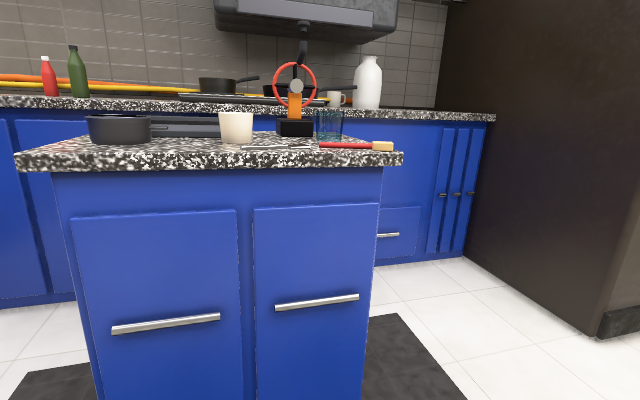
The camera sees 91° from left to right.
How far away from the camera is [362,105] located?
70.98 inches

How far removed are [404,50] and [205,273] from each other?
2.058 metres

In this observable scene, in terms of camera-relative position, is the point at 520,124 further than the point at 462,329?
Yes

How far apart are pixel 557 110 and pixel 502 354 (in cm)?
111.0

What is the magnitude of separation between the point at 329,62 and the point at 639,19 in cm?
141.8

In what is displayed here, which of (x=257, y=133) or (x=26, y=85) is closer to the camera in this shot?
(x=257, y=133)

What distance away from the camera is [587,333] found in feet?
4.536

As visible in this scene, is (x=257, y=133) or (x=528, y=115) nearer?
(x=257, y=133)

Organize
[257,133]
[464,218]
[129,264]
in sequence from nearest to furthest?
1. [129,264]
2. [257,133]
3. [464,218]

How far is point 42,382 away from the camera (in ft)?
3.487

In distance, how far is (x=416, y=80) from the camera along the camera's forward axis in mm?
2218

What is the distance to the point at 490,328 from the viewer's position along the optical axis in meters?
1.429

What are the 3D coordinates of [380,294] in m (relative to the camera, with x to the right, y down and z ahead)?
(0.315, 0.492, 1.652)

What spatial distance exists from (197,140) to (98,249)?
0.944 ft

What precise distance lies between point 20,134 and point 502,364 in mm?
2075

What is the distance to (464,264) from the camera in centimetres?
200.8

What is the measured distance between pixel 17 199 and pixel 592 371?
2.372 metres

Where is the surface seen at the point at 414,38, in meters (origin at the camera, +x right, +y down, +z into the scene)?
(0.634, -1.083, 2.127)

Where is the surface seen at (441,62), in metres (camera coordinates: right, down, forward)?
(0.849, -0.961, 2.216)

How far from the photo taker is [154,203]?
0.567 metres

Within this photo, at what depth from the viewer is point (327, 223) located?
0.662 m

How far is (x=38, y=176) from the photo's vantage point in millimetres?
1291

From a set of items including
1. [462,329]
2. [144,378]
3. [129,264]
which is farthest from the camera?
[462,329]
